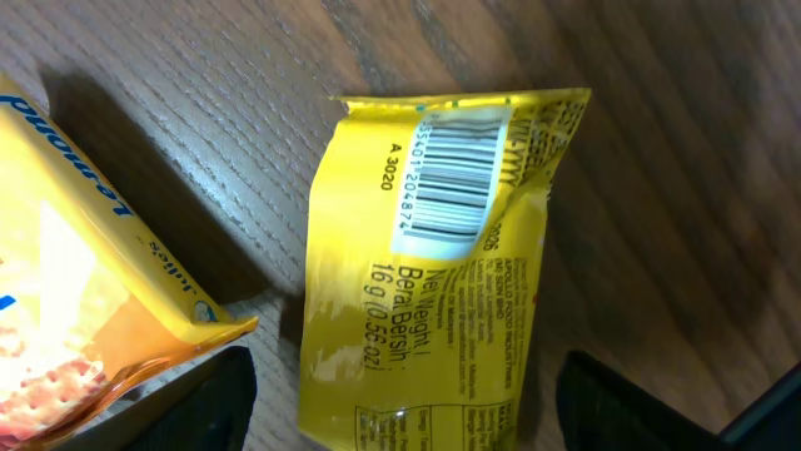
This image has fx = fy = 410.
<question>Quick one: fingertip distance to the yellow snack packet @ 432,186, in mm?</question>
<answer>around 47 millimeters</answer>
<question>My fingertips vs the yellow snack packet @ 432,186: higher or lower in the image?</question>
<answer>lower</answer>
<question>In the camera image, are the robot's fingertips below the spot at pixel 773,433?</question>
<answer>no</answer>
